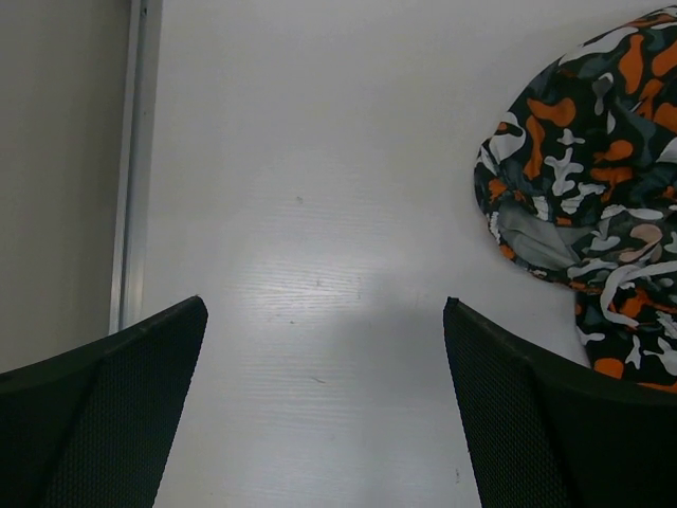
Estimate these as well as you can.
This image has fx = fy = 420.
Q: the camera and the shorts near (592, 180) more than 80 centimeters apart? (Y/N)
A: N.
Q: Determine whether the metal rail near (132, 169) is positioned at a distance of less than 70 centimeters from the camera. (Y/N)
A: Y.
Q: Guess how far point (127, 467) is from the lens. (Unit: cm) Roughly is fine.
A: 9 centimeters.
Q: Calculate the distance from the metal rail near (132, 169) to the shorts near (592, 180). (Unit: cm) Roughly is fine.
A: 44 centimeters.
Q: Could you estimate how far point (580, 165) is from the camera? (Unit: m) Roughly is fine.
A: 0.36 meters.
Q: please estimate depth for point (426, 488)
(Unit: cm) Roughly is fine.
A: 36 centimeters.
